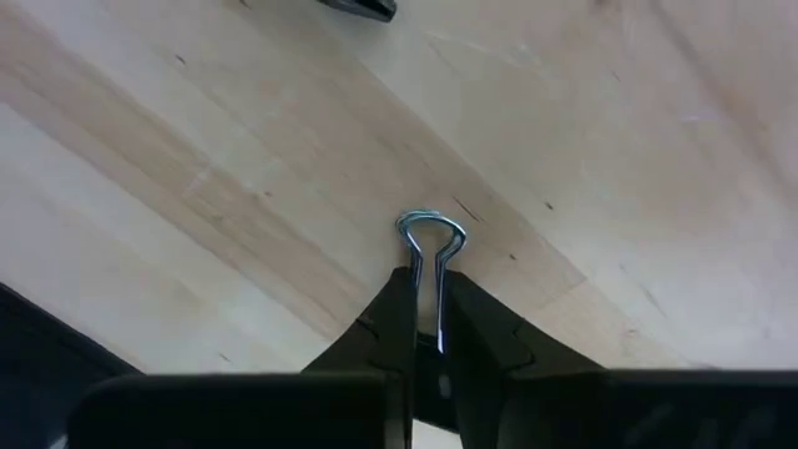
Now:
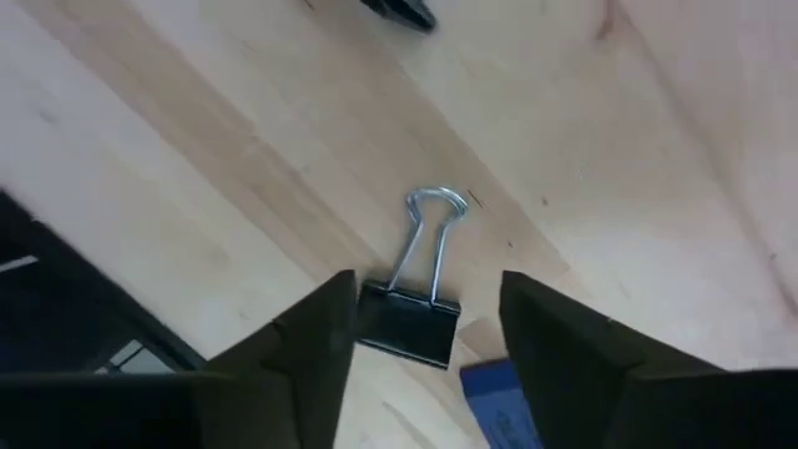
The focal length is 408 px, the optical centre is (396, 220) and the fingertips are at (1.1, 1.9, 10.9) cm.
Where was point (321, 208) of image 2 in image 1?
[292, 236]
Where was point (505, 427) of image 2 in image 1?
out of view
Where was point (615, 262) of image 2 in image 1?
[639, 267]
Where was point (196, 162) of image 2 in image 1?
[141, 196]
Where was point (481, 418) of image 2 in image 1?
out of view
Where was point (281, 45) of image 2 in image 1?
[215, 51]
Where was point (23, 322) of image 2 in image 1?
out of view
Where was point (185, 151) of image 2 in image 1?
[126, 185]
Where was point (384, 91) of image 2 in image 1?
[346, 96]
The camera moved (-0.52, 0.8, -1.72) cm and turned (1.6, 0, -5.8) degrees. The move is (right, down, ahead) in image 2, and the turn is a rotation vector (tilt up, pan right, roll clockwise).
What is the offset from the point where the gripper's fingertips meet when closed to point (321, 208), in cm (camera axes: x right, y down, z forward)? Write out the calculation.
Match in image 1: (292, 236)
Lens distortion: small
Without the rotation = (292, 236) rotated by (-1.6, 0, 5.8) degrees = (290, 237)
Disparity in x = 290 − 321 = -31 px
Pixels from centre = 290 − 396 = -106 px
Depth = (focal length × move right − pixels from centre × move ahead) / disparity = (408 × (-0.52) − (-106) × (-1.72)) / (-31) = (-212.16 − 182.32) / (-31) = -394.48 / (-31) = 12.7 cm
Right of the camera = (x − centre x) × depth / focal length = (321 − 396) × 12.7 / 408 = -2.3 cm
Down from the camera = (y − centre y) × depth / focal length = (208 − 220) × 12.7 / 408 = -0.4 cm
From the fingertips = (right, down, depth) − fingertips = (-2.3, -0.4, 12.7) − (1.1, 1.9, 10.9) = (-3.4, -2.3, 1.8) cm
Between the fingers? no
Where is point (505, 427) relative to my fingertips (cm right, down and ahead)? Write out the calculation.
Match in image 1: out of view, so can't triangulate
Depth by eye ≈ 14.1 cm
Right of the camera = (x − centre x) × depth / focal length = (505 − 396) × 14.1 / 408 = 3.8 cm
Down from the camera = (y − centre y) × depth / focal length = (427 − 220) × 14.1 / 408 = 7.2 cm
From the fingertips = (right, down, depth) − fingertips = (3.8, 7.2, 14.1) − (1.1, 1.9, 10.9) = (2.7, 5.3, 3.2) cm
Between the fingers? no
